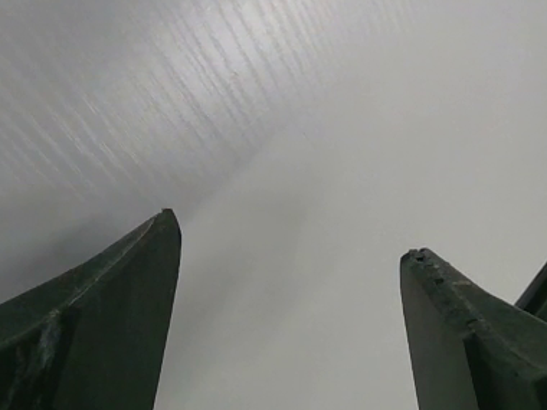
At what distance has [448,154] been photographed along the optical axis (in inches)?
9.95

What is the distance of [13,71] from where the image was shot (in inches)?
5.88

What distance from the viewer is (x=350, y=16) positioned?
0.669ft

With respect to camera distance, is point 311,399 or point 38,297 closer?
point 38,297

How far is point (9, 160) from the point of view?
0.506 ft

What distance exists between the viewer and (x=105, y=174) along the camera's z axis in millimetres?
169

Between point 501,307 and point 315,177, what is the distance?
0.399 feet

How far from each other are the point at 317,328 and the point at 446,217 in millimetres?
84

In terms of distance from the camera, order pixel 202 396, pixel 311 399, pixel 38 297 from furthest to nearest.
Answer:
pixel 311 399, pixel 202 396, pixel 38 297

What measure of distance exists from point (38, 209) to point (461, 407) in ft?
0.40

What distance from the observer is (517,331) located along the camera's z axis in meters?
0.09

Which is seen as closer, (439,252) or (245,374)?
(245,374)

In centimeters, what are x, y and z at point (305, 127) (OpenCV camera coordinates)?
(1.2, -2.8, 20.5)

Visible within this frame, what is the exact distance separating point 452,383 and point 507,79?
205mm

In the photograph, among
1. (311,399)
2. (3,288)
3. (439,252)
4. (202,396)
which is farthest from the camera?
(439,252)

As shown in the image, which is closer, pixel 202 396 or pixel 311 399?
pixel 202 396

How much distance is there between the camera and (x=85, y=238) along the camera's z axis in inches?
6.72

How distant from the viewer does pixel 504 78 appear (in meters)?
0.26

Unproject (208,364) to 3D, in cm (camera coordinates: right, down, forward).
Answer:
(-2.3, 5.7, 20.7)

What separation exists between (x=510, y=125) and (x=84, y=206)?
208 mm

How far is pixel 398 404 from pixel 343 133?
145 mm

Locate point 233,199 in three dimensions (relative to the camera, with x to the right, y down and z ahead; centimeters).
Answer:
(-1.3, -0.2, 19.5)

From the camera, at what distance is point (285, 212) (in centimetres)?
20.9
